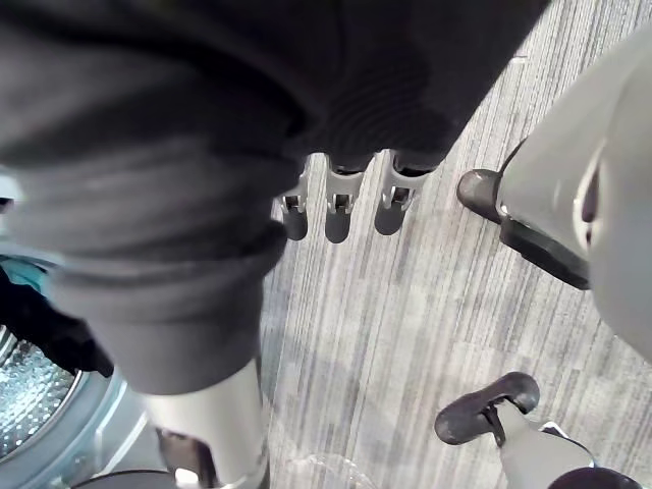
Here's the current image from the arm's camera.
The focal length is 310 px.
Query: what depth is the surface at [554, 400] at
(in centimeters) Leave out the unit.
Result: 53.3
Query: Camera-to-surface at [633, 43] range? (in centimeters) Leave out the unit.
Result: 12.3
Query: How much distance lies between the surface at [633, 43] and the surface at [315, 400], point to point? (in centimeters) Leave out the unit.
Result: 71.7
